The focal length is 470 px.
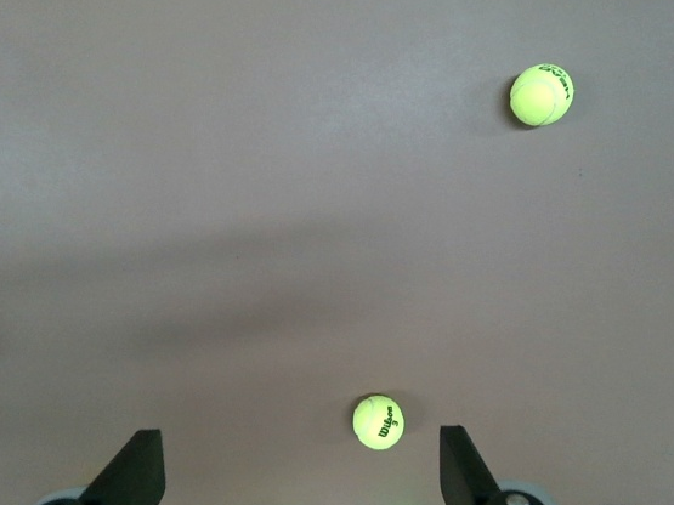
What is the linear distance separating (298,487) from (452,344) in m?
0.317

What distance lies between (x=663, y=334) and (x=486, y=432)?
0.278 metres

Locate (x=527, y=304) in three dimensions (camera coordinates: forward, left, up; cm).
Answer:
(63.2, -25.7, -7.0)

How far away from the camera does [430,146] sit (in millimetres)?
591

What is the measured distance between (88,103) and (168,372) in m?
0.367

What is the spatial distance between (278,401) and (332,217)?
273 millimetres

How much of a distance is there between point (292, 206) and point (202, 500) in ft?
1.534

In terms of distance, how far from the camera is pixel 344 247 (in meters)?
0.617

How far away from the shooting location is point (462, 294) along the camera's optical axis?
630mm

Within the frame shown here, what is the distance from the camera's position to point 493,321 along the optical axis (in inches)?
25.10

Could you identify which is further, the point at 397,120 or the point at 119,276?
the point at 119,276

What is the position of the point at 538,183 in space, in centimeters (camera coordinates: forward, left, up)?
(59.9, -25.6, 8.7)

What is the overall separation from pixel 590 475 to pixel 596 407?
0.369 ft

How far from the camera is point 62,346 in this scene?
645mm

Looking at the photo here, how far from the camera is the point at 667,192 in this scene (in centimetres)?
60.1

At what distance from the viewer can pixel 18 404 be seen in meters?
0.664

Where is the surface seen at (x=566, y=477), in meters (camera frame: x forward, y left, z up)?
(0.688, -0.342, -0.335)

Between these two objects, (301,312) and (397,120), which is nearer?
(397,120)

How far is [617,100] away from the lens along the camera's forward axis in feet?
1.897

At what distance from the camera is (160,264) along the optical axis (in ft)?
2.038

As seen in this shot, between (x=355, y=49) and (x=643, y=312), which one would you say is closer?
(x=355, y=49)
